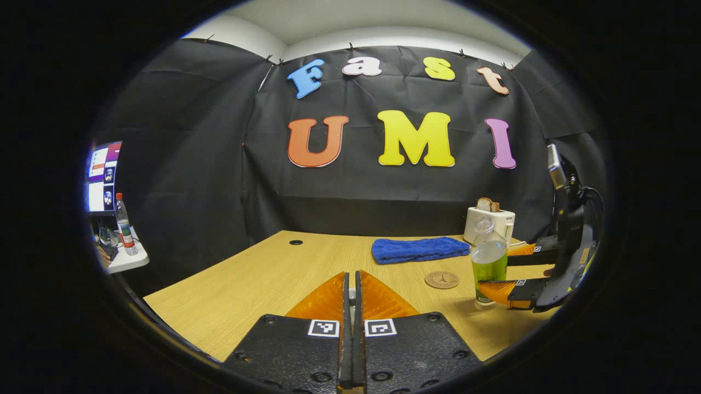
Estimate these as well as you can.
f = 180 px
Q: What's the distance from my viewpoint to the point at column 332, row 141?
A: Roughly 747mm
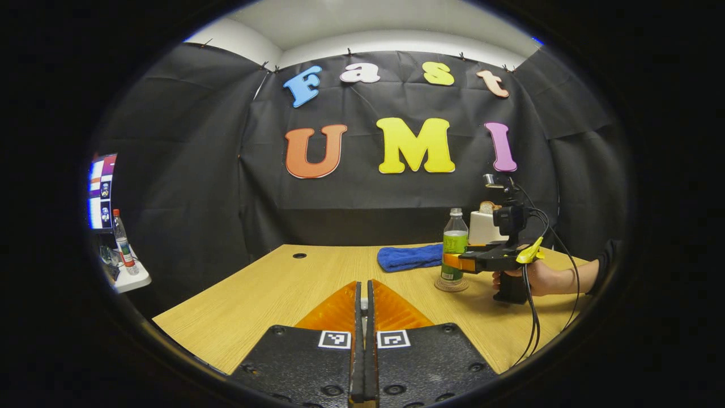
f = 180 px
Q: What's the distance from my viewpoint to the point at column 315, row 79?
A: Roughly 763mm
